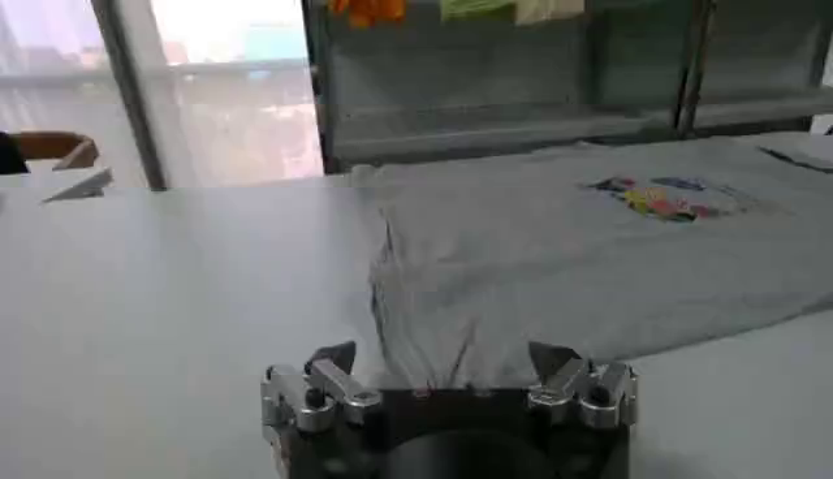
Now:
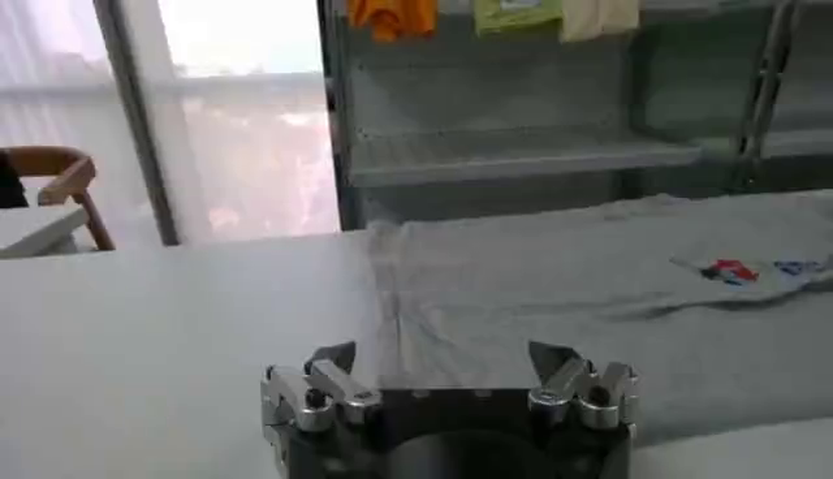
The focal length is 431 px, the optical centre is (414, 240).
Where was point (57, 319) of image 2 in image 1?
[120, 227]
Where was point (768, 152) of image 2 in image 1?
[704, 122]
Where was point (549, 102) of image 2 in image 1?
[515, 81]
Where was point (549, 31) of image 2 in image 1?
[506, 15]
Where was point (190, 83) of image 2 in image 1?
[181, 70]
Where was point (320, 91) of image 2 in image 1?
[306, 77]
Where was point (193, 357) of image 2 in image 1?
[224, 240]
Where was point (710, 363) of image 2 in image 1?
[571, 229]
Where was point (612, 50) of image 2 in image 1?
[570, 32]
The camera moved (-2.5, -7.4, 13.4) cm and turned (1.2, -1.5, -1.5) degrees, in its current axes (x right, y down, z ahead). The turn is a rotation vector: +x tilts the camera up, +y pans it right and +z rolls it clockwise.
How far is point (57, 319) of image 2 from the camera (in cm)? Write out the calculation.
In image 1: (120, 227)
Lens distortion: small
Without the rotation = (120, 227) rotated by (-1.2, 1.5, 1.5) degrees = (137, 229)
Shift in y = 229 - 319 = -90 px
Pixels from centre = 229 - 240 = -11 px
Depth = (focal length * move down - pixels from centre * move ahead) / shift = (431 * (-7.4) - (-11) * 13.4) / (-90) = (-3189.4 - (-147.4)) / (-90) = -3042 / (-90) = 33.8 cm
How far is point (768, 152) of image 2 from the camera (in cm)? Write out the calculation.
In image 1: (704, 122)
Lens distortion: small
Without the rotation = (704, 122) rotated by (-1.2, 1.5, 1.5) degrees = (722, 137)
Shift in x = 722 - 768 = -46 px
Pixels from centre = 722 - 414 = 308 px
Depth = (focal length * move right - pixels from centre * move ahead) / shift = (431 * (-2.5) - 308 * 13.4) / (-46) = (-1077.5 - 4127.2) / (-46) = -5204.7 / (-46) = 113.1 cm
